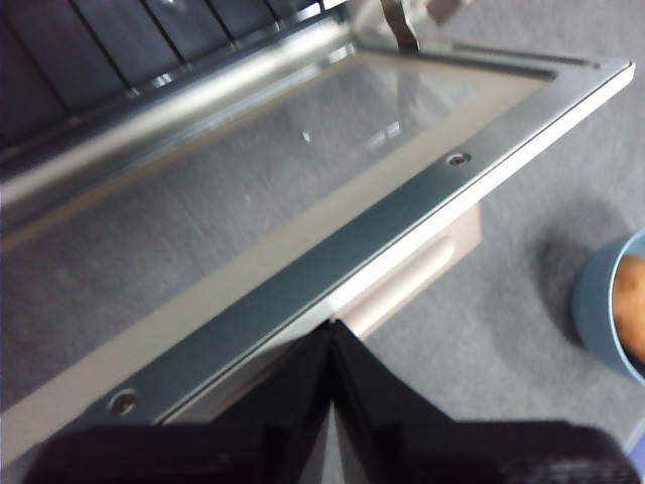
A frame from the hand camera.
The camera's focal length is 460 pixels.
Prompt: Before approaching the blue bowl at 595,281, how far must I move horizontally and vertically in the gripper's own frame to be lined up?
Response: 19.8 cm to the right, 7.8 cm down

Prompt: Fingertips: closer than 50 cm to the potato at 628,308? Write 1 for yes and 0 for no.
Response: 1

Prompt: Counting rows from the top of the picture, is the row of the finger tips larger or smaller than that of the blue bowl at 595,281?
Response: larger

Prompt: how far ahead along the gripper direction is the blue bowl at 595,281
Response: 20.9 cm

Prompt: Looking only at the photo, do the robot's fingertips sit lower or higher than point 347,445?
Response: higher

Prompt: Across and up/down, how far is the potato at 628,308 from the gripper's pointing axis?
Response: 22.4 cm to the right, 9.7 cm down

